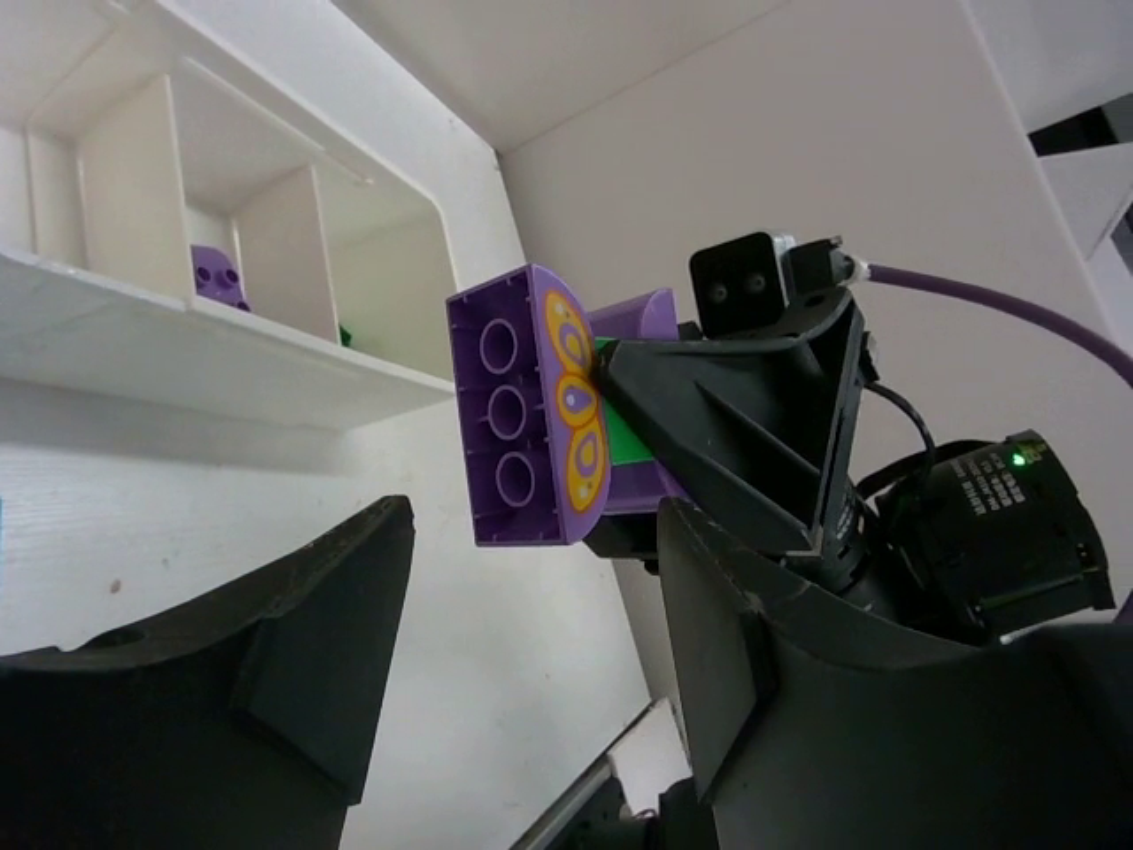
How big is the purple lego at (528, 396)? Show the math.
Real size: about 6.4 cm
Edge pixels: (512, 273), (548, 544)
Size in pixels = sqrt((548 - 512)^2 + (544 - 273)^2) = 273 px
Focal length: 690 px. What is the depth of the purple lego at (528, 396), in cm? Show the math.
Distance = focal length * real size / size in pixels = 690 * 6.4 / 273 = 16.2 cm
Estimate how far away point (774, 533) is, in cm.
19.4
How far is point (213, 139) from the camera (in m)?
0.340
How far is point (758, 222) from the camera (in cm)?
79.6
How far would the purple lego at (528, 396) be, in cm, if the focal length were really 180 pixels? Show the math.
Distance = focal length * real size / size in pixels = 180 * 6.4 / 273 = 4.2 cm
